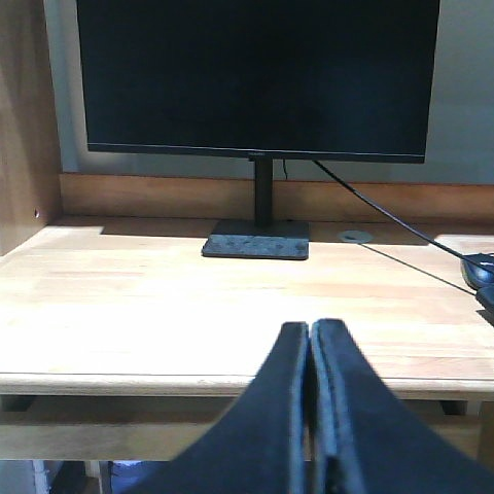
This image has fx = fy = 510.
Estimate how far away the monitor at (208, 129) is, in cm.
78.7
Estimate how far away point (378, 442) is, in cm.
6.9
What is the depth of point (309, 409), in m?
0.094
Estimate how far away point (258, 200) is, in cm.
92.6
